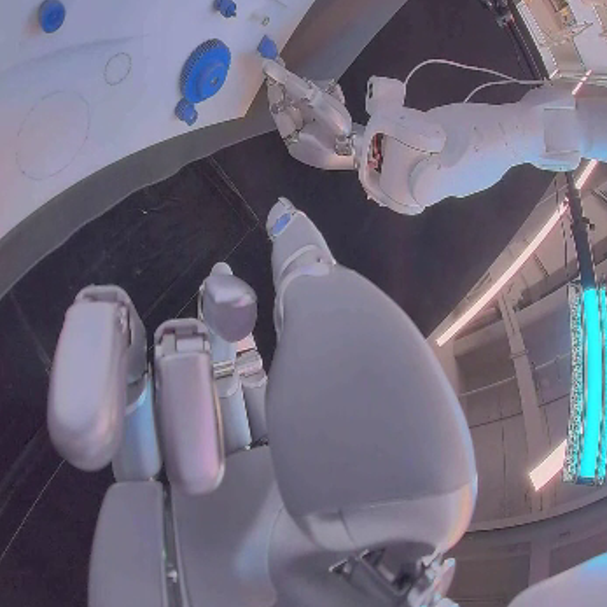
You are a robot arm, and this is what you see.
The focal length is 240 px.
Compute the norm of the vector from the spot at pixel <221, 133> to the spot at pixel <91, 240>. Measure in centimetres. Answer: Approx. 52.1 centimetres
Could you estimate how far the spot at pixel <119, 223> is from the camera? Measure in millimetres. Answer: Approx. 570 millimetres
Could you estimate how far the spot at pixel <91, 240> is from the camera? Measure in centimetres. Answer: Approx. 51.3 centimetres
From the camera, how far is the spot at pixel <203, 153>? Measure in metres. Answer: Approx. 0.333 metres
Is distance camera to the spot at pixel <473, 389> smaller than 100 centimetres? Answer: No
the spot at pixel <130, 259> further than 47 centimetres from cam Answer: Yes
